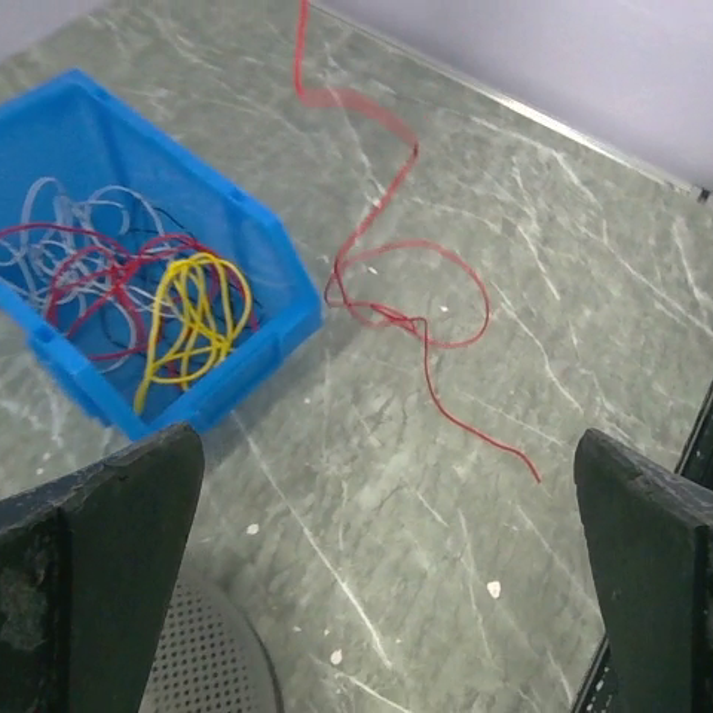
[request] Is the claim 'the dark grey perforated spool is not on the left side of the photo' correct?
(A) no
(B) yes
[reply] A
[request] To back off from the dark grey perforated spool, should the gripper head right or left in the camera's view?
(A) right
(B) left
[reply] A
